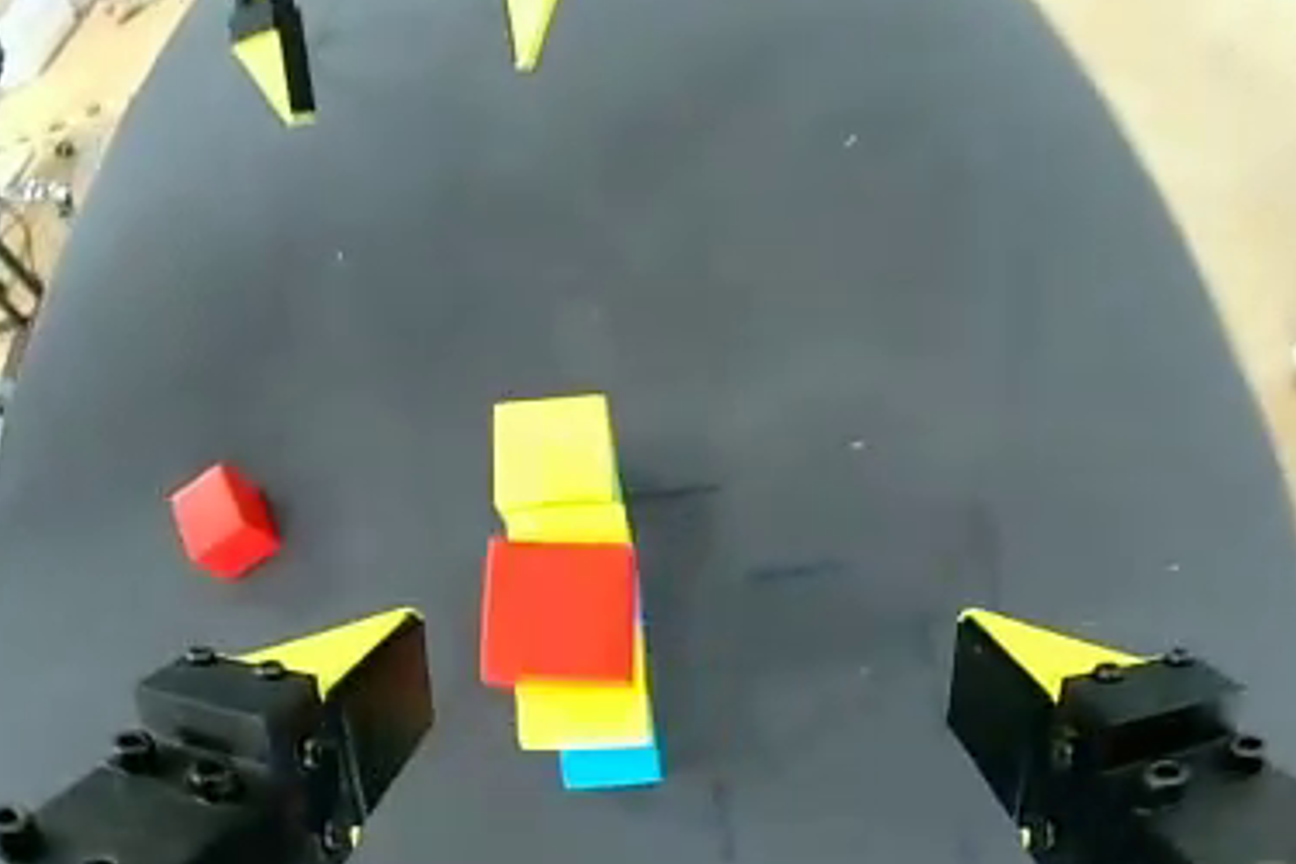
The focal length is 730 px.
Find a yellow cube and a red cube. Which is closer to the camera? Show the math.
Yellow cube: pixel (551, 444), depth ≈ 18.7 cm
Red cube: pixel (222, 513), depth ≈ 22.9 cm
Depths: 18.7 < 22.9
Closer to the camera: yellow cube
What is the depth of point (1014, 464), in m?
0.283
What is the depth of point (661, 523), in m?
0.269
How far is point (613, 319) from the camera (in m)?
0.312
